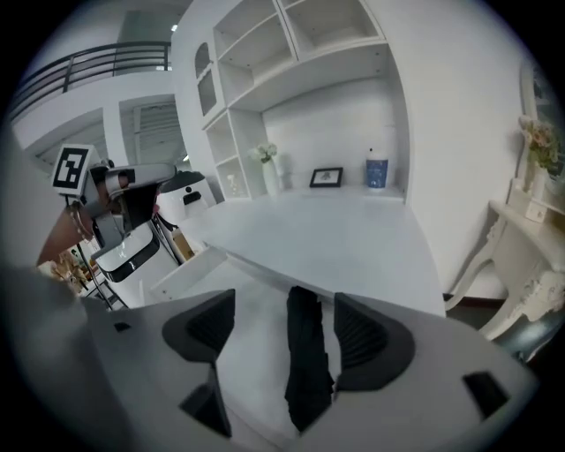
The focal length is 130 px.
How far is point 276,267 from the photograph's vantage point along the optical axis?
23.1 centimetres

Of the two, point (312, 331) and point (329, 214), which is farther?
point (329, 214)

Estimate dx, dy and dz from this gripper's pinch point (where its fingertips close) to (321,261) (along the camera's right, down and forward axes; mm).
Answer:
(72, 7, 114)

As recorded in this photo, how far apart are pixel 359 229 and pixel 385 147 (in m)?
0.473

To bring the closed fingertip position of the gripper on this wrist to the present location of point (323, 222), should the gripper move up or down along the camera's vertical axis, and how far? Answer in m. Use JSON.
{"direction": "up", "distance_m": 0.064}

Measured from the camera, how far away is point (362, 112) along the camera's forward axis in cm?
42.2

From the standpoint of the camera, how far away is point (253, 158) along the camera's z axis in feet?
1.887

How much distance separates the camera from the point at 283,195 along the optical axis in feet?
2.165

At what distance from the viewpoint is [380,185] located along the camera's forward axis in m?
0.415

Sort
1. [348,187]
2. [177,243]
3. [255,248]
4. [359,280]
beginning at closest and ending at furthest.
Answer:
[359,280] → [255,248] → [348,187] → [177,243]

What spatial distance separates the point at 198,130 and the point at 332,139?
1347mm

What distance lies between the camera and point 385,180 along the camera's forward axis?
1.329 feet

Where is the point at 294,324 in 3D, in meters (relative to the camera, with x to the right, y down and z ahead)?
(0.017, 0.162, 0.192)

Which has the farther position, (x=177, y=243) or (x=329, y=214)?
(x=177, y=243)

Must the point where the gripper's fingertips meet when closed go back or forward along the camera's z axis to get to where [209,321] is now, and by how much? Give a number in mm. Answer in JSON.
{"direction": "back", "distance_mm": 49}

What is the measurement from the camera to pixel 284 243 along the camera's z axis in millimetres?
293

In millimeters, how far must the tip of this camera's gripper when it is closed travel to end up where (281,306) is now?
222

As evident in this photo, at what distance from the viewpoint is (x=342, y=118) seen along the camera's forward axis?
0.483 m

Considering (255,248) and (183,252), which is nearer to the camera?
(255,248)

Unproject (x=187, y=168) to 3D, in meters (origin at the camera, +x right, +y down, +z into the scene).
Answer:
(-4.237, -2.588, 4.821)

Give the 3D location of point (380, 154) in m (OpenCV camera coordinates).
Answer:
(0.328, -0.245, 0.360)

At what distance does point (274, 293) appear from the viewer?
319 millimetres

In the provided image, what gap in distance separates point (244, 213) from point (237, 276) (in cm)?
26.8

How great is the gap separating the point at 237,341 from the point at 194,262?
0.287m

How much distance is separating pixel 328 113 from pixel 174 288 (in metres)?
0.939

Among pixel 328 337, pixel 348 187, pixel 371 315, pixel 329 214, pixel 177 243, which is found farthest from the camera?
pixel 177 243

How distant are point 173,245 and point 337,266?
4.374ft
